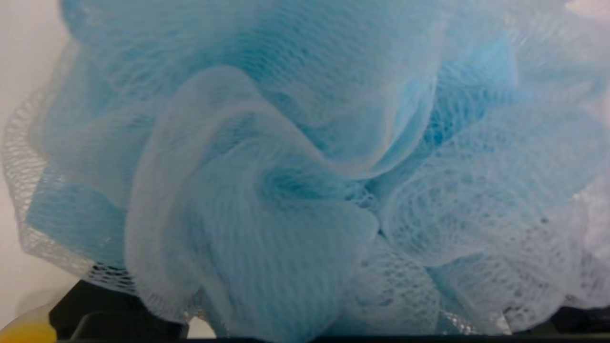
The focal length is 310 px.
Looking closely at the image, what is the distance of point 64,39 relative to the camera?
13.3cm

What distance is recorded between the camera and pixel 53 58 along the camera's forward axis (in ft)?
0.443

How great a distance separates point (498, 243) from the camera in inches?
2.98

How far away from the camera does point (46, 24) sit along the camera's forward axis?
131 mm

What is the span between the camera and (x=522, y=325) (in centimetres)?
7.4

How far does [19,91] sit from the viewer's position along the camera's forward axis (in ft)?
0.458

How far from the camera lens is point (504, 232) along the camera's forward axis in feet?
0.249

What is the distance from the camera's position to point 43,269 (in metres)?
0.168

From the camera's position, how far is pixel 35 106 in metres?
0.141
